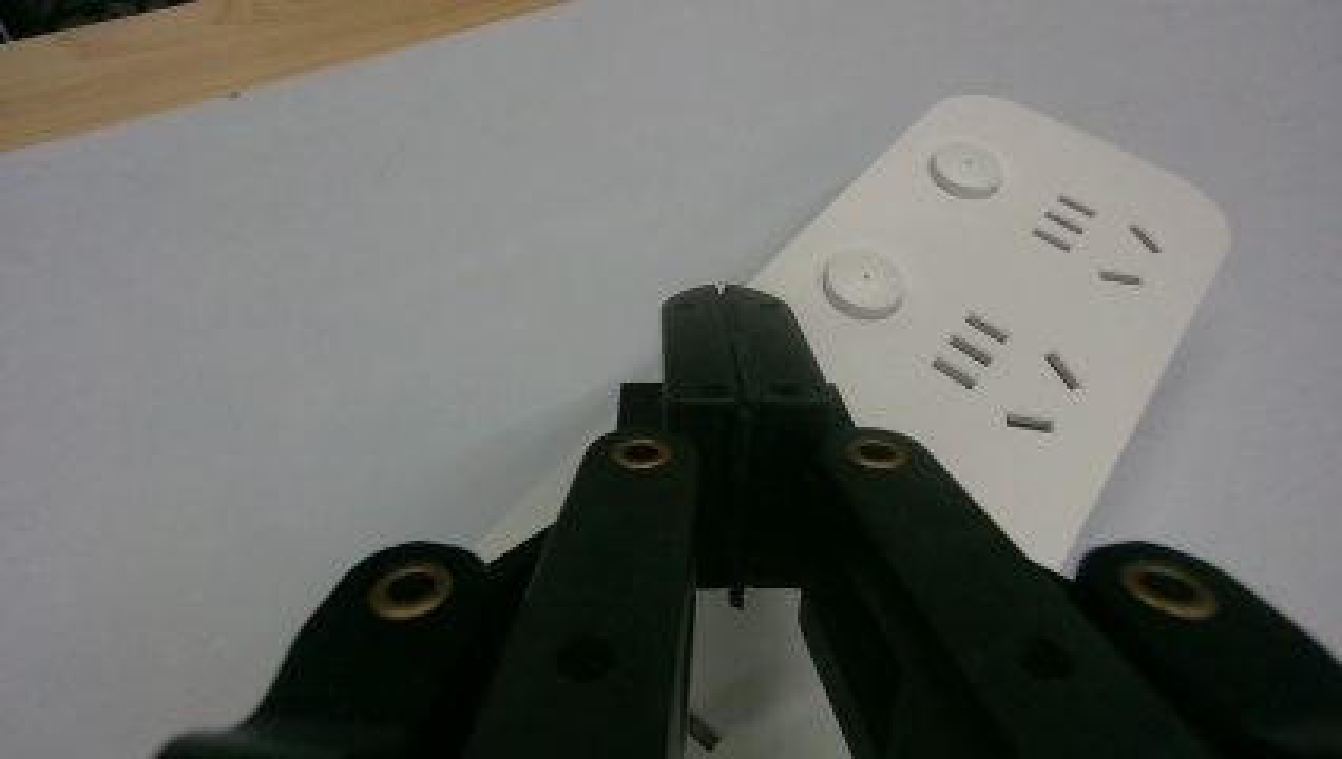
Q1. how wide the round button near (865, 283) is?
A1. 1.4 cm

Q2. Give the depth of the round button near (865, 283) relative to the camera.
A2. 12.7 cm

